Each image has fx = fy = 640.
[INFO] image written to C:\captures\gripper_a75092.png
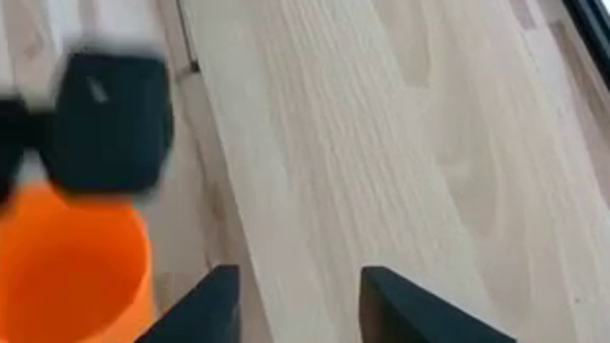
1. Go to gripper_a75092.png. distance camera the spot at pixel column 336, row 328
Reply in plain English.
The spot at pixel column 336, row 328 has a depth from the camera of 0.333 m.
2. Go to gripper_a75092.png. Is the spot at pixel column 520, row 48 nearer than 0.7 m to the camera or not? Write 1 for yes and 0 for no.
1
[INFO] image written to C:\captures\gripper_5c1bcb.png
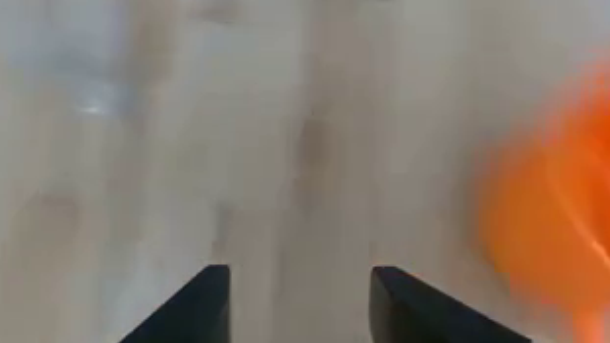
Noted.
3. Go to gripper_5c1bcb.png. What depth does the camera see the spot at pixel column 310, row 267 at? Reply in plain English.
From where the picture was taken, the spot at pixel column 310, row 267 is about 0.425 m away.
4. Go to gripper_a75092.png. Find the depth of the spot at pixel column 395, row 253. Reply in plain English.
Looking through the camera, the spot at pixel column 395, row 253 is about 0.349 m away.
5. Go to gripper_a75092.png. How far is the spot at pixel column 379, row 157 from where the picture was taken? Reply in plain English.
Relative to the camera, the spot at pixel column 379, row 157 sits at a depth of 0.370 m.
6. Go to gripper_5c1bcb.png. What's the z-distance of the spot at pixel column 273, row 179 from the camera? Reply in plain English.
From the lens, the spot at pixel column 273, row 179 is about 0.436 m away.
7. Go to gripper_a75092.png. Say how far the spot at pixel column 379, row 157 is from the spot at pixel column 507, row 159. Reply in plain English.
Straight-line distance, the spot at pixel column 379, row 157 to the spot at pixel column 507, row 159: 0.072 m.
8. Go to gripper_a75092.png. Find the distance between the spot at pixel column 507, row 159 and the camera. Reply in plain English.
The spot at pixel column 507, row 159 has a depth from the camera of 0.374 m.
